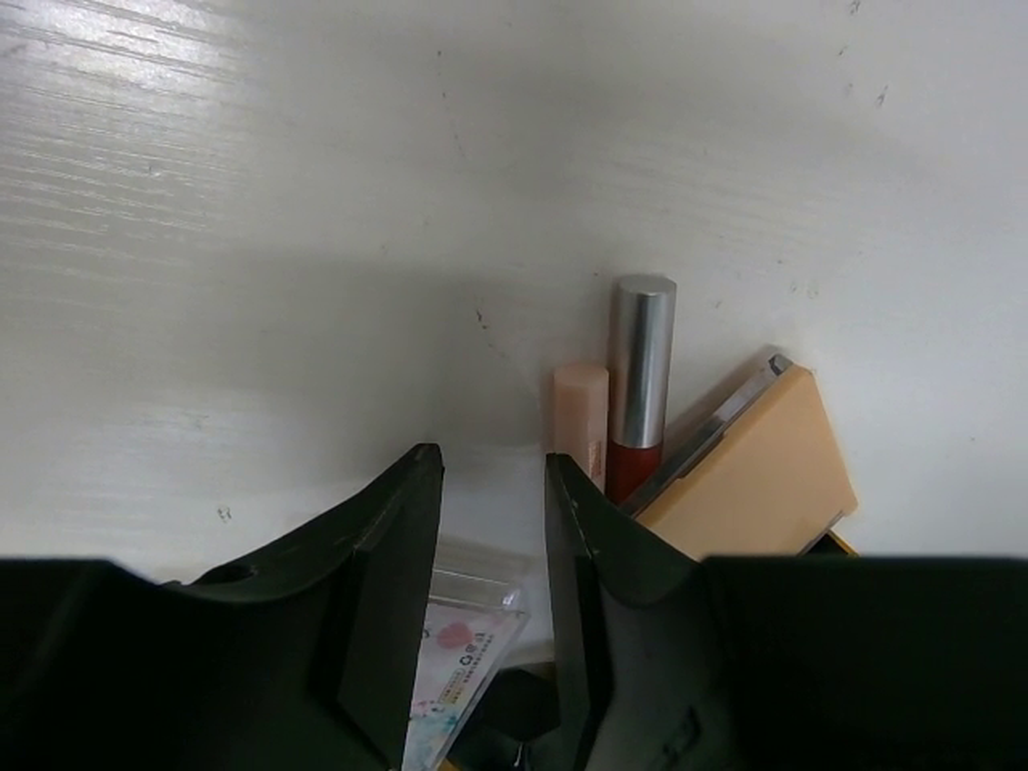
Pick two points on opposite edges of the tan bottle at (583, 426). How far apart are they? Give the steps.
Actual size ≈ 1.3 cm
Endpoints: (553, 426), (606, 426)
Size in the image = 606 - 553 = 53 px
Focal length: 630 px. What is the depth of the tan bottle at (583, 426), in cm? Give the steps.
Depth = focal length · actual size / size in the image = 630 · 1.3 / 53 = 15.5 cm
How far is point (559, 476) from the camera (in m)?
0.12
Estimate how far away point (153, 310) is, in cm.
12.0
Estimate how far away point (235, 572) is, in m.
0.07
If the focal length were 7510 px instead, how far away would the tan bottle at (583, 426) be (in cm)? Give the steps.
Depth = focal length · actual size / size in the image = 7510 · 1.3 / 53 = 184.2 cm
